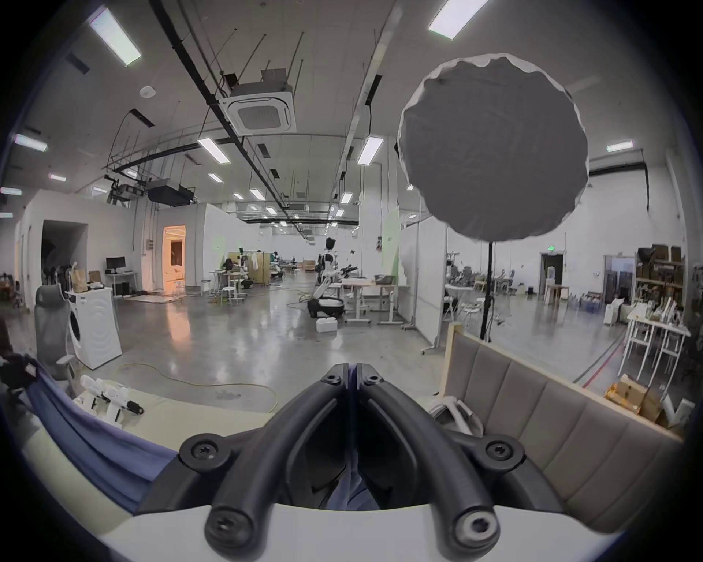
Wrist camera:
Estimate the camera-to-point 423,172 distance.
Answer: Estimated at 73 cm.
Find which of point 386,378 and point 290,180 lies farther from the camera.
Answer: Point 290,180 is more distant.
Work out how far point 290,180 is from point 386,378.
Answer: Straight line: 768 cm.
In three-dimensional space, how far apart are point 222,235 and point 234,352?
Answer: About 558 cm apart.
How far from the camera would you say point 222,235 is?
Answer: I'd say 621 cm.
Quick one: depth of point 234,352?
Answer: It's about 223 cm away.
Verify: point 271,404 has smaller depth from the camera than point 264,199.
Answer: yes
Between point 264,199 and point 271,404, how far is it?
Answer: Approximately 695 cm.
